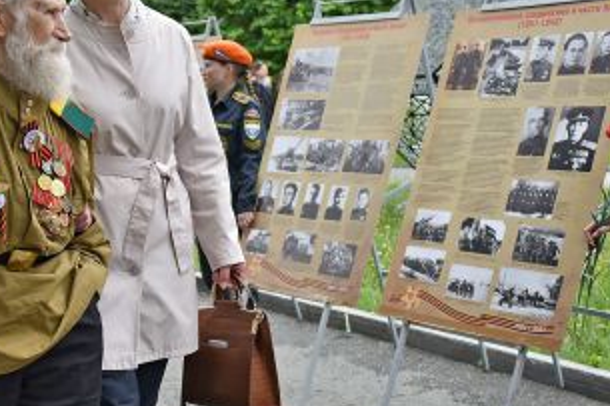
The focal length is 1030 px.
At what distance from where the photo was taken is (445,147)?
4466 millimetres

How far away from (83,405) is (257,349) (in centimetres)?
86

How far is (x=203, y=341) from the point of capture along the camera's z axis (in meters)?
3.31

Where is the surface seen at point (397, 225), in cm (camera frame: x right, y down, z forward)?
(82, 20, 920)

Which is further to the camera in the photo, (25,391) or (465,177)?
(465,177)

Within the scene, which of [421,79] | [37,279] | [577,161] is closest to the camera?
[37,279]

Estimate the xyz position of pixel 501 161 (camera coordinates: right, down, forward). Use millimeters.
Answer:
(801, -170, 4228)

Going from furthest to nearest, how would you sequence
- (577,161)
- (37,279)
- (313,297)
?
1. (313,297)
2. (577,161)
3. (37,279)

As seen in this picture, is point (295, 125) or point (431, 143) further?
point (295, 125)

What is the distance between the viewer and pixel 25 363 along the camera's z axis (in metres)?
2.34

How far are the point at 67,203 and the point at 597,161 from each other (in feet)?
7.27

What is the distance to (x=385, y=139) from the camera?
4931 millimetres

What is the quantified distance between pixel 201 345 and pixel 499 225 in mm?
1450

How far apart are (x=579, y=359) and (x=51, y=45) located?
3995mm

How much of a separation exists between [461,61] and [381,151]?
24.9 inches

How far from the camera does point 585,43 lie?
4.12 metres

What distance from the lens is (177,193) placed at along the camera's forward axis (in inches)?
120

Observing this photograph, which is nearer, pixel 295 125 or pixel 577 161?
pixel 577 161

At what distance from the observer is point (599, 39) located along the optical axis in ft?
13.4

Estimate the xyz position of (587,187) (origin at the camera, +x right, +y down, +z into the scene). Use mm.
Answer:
(1072, -59, 3932)

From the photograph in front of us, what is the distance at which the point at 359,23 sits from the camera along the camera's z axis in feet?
17.3

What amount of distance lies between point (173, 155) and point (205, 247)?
1.16ft

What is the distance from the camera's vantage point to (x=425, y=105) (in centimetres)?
999
